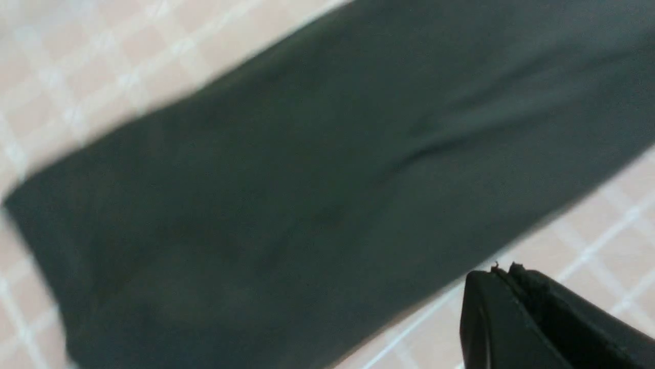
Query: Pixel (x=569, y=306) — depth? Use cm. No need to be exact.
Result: 10
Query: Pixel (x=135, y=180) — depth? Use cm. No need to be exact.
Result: 35
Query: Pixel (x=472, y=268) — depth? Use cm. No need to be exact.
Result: 33
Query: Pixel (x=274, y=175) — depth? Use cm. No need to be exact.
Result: 34
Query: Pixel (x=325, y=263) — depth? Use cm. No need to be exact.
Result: 33
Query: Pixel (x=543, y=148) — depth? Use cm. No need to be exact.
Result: 35
